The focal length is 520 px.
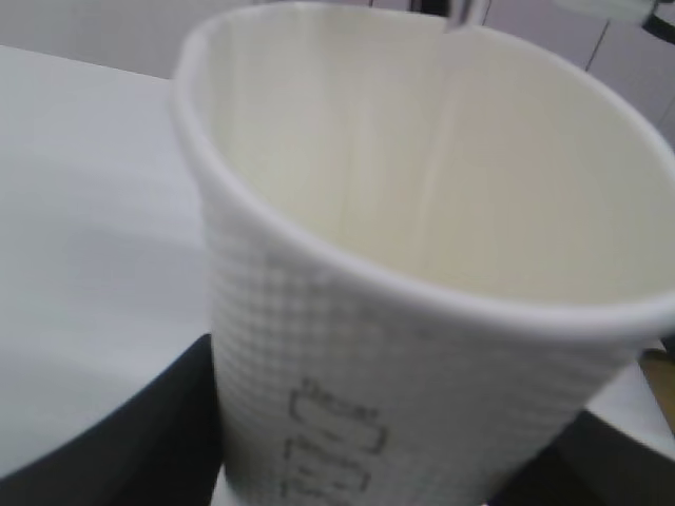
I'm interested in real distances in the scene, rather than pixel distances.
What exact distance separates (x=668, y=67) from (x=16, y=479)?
2.350 feet

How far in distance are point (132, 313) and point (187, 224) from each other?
8.4 centimetres

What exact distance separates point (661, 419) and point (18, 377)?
0.323 metres

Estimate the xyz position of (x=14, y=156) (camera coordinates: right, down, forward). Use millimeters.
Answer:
(-222, -55, 360)

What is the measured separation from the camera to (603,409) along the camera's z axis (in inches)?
11.08

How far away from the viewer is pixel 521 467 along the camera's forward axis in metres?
0.074

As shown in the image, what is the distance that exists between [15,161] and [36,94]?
0.356 ft

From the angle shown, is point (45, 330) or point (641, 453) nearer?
point (641, 453)

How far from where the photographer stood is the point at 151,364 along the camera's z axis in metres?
0.251

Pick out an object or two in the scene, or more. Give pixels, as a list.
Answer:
- cup (422, 295)

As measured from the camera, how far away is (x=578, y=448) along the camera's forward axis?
0.068 m

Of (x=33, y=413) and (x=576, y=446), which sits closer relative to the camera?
(x=576, y=446)

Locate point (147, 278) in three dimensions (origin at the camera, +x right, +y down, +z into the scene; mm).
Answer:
(-108, 24, 295)

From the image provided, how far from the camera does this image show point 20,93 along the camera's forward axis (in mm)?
431

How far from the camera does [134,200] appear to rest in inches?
13.74

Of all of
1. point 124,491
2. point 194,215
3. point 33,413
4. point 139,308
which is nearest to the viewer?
point 124,491

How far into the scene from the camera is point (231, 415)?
8.4 centimetres

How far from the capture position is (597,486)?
0.206 ft
